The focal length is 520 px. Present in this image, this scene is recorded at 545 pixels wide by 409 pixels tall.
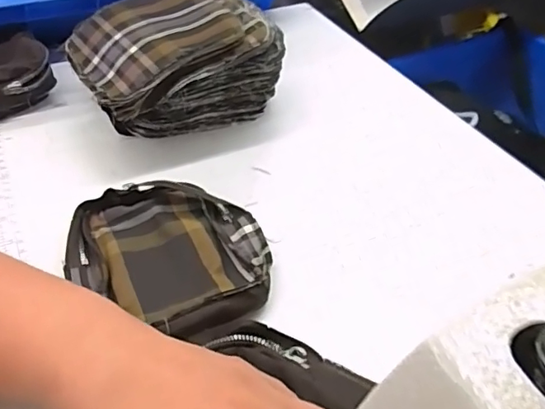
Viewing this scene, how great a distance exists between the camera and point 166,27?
0.436m

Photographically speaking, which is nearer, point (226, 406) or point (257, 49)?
point (226, 406)

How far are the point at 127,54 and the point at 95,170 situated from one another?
0.349 feet

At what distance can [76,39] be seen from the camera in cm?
44.3

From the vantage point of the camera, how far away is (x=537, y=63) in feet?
3.402

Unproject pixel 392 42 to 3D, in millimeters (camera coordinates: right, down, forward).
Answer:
(211, -297, 967)

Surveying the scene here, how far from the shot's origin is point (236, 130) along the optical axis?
1.633 feet

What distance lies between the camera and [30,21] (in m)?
0.522

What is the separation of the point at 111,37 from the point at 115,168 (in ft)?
0.383

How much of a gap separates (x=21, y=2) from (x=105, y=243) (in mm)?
299

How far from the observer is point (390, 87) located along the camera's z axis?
608mm

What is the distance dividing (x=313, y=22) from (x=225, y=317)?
0.467 m

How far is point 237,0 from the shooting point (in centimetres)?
48.7

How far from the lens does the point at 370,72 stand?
620 mm

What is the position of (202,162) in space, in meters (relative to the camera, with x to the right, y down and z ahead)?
(-0.065, -0.039, 0.461)

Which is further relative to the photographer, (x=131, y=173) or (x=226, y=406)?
(x=131, y=173)

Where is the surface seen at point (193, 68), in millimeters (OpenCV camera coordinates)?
(-65, -112, 410)

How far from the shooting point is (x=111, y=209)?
15.69 inches

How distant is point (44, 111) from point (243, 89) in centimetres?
20.0

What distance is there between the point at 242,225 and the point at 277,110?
0.527 feet
